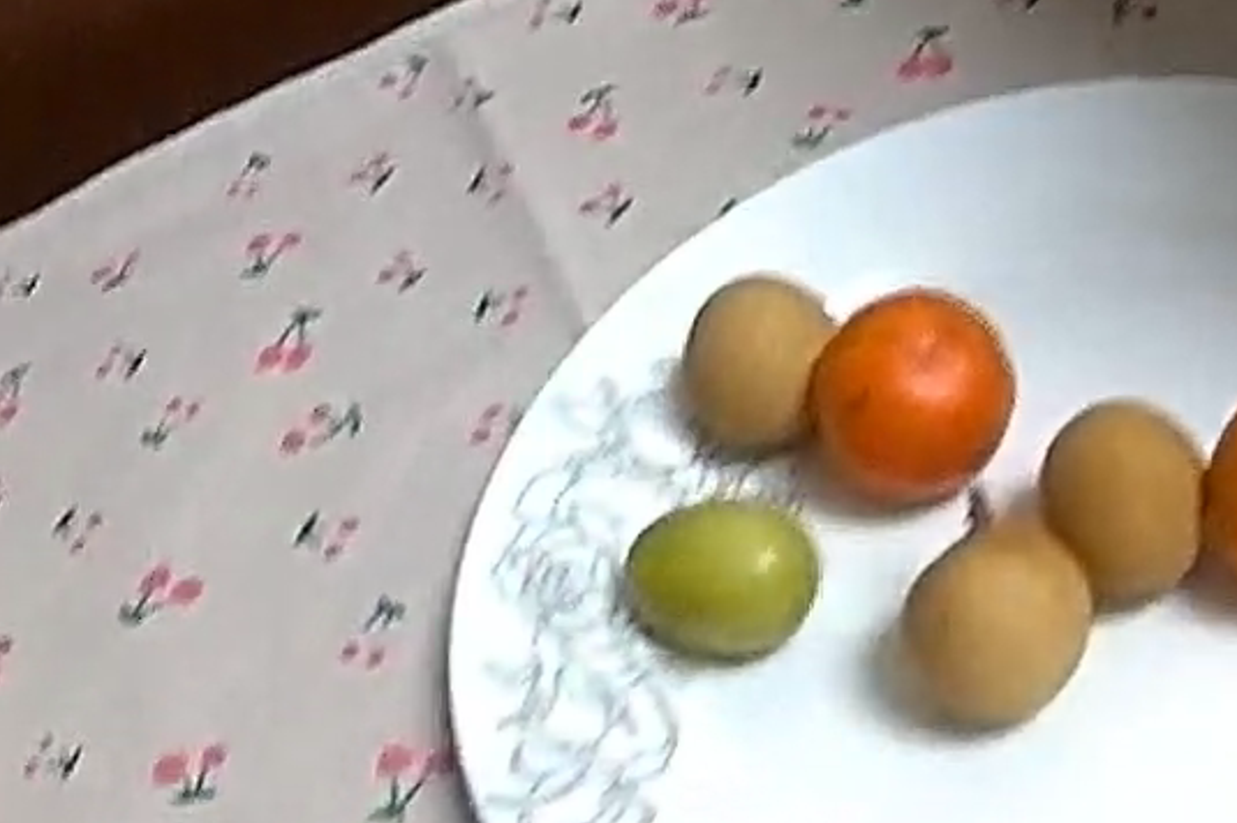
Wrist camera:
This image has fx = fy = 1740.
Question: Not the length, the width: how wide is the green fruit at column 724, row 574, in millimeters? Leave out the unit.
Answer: 29

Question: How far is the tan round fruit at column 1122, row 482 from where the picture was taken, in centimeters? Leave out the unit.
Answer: 23.0

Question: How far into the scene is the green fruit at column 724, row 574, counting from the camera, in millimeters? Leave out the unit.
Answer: 251

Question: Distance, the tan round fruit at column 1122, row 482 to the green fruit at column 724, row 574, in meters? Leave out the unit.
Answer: 0.060

